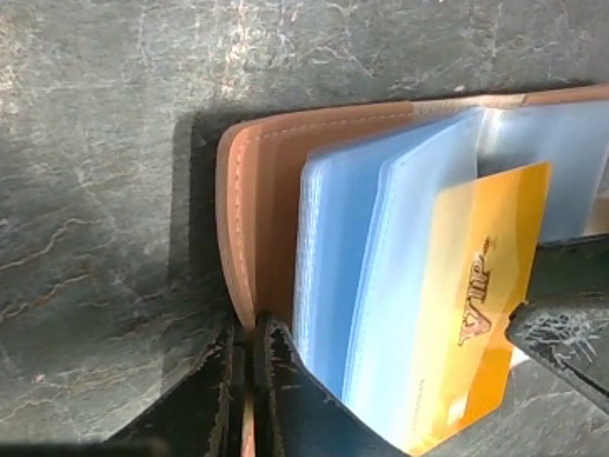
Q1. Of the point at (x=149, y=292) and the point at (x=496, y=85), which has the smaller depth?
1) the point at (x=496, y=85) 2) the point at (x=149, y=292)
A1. 2)

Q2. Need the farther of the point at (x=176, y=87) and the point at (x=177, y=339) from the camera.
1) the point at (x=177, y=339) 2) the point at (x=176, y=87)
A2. 1)

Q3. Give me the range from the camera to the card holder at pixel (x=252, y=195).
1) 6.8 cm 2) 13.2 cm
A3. 2)

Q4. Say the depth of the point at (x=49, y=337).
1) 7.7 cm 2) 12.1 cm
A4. 2)

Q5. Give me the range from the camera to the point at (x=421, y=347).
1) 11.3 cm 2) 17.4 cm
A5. 2)

